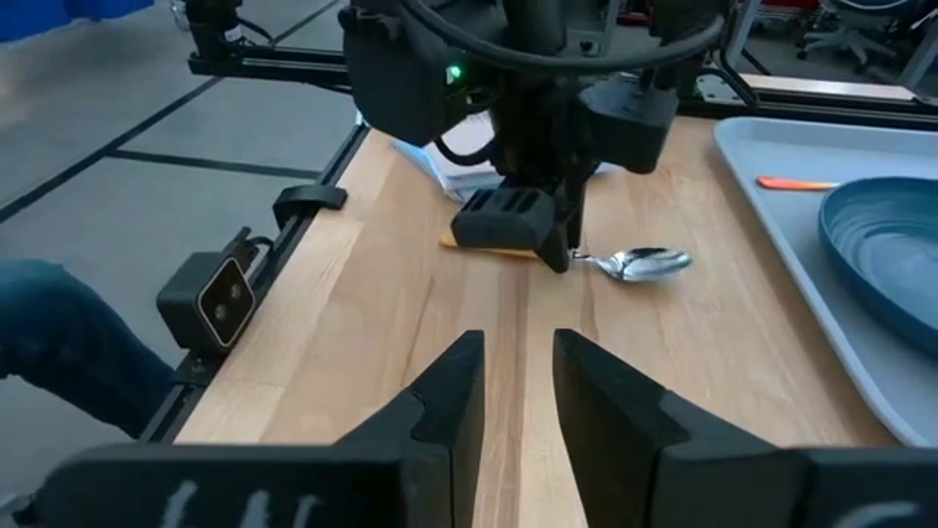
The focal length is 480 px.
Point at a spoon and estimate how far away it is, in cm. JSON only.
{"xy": [642, 264], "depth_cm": 34.6}
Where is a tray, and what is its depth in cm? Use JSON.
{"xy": [786, 148], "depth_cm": 51.8}
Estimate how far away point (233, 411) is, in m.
0.26
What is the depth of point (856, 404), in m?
0.28
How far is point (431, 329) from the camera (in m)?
0.31
